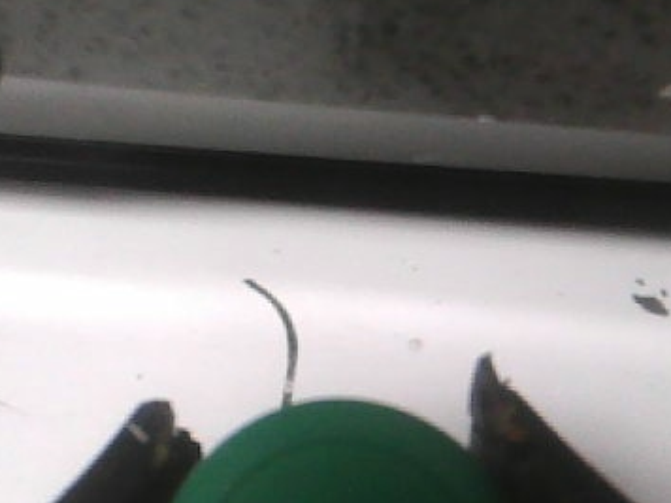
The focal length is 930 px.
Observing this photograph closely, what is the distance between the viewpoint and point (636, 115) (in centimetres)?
13.0

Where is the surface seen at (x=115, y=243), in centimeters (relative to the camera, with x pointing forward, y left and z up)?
(18.4, 4.4, 0.2)

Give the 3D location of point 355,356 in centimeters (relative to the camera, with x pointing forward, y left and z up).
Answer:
(17.7, -0.4, -2.0)

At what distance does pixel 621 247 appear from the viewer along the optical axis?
18.6 centimetres

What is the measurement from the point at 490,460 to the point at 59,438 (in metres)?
0.095

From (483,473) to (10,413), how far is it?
4.15 inches

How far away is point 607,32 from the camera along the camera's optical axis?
11.2 cm

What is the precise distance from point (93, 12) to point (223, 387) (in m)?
0.080

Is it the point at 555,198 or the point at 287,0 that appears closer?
the point at 287,0

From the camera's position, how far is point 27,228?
0.185m

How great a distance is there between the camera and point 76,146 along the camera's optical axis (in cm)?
18.7

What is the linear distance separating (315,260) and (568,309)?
0.050 m

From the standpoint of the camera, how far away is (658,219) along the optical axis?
0.189 metres

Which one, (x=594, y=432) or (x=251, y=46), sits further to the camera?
(x=594, y=432)

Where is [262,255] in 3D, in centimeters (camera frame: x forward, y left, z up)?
(18.4, 1.4, -0.1)

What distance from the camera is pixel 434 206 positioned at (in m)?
0.189

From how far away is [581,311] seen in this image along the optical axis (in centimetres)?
18.1

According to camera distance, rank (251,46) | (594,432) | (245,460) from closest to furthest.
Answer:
1. (245,460)
2. (251,46)
3. (594,432)

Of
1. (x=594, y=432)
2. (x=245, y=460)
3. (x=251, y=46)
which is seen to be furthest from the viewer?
(x=594, y=432)

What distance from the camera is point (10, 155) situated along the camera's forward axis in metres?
0.189

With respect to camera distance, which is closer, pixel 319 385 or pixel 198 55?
pixel 198 55

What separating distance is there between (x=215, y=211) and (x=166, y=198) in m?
0.010

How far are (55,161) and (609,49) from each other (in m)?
0.118
